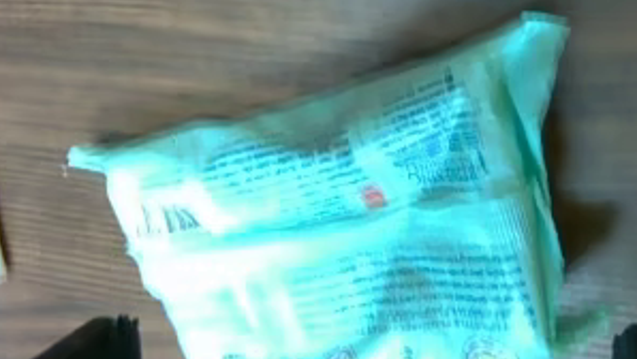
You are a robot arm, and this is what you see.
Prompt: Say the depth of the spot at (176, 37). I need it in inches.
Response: It's 7.0 in away.

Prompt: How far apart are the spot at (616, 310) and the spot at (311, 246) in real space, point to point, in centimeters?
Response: 7.9 cm or so.

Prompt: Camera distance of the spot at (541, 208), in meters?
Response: 0.142 m.

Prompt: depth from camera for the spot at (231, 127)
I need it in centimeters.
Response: Roughly 17.1 cm.

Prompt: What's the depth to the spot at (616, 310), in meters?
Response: Roughly 0.172 m.

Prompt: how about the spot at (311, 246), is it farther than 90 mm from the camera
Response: yes

